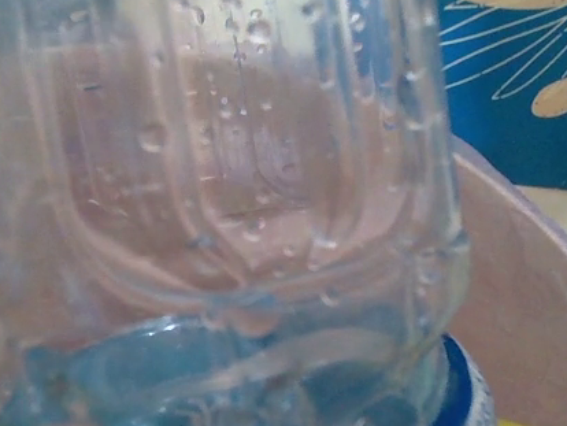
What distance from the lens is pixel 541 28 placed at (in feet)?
1.151

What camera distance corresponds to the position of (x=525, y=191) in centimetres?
46.9

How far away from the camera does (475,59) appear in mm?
364

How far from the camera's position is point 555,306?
0.167 meters

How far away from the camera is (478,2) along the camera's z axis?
332 millimetres

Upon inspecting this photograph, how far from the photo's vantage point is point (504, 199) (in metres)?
0.176

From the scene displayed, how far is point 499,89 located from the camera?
385mm

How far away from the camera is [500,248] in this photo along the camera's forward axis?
17.9 cm
